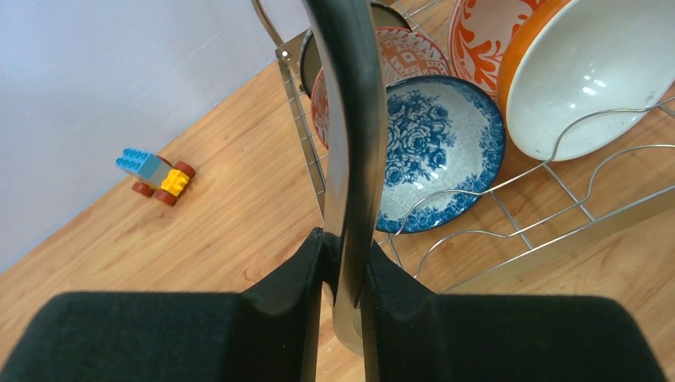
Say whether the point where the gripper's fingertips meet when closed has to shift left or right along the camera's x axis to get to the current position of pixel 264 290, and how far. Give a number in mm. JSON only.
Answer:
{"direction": "left", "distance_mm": 18}

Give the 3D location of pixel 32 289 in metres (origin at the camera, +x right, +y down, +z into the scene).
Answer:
(-0.476, 0.145, 0.520)

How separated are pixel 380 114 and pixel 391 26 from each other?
266mm

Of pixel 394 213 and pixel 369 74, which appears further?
pixel 394 213

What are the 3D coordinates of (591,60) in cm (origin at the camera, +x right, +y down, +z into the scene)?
(17.1, -9.3, 23.5)

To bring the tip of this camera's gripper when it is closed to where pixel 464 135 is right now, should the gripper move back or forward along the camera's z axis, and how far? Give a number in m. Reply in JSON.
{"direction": "forward", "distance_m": 0.106}

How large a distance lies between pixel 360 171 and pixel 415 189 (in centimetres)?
19.9

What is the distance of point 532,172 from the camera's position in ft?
0.956

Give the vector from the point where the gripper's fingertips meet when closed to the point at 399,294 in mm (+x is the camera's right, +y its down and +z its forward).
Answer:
(14, 5, -69)

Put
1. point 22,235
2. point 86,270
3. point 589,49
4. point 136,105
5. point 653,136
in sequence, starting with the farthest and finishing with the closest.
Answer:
point 22,235
point 136,105
point 86,270
point 653,136
point 589,49

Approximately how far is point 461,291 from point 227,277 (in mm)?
243

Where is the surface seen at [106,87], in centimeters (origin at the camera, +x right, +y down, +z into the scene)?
(-34.1, -15.4, 48.9)

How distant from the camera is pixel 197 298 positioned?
35mm

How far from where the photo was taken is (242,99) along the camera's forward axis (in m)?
0.550

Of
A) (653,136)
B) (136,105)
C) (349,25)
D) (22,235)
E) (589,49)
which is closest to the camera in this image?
(349,25)

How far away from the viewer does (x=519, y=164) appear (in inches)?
11.71

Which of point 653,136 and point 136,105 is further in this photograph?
point 136,105

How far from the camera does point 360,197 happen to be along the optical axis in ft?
0.285

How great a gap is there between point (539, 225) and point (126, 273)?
1.570ft

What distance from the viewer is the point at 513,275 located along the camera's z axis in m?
0.255

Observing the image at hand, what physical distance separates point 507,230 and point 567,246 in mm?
42

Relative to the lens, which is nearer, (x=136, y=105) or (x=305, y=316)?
(x=305, y=316)

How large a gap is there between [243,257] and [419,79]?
26.0 cm

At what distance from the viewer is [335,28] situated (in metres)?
0.061

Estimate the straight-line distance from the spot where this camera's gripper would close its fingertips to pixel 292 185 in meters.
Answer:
0.262

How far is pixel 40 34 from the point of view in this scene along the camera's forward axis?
1.387ft

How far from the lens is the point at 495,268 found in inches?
9.98
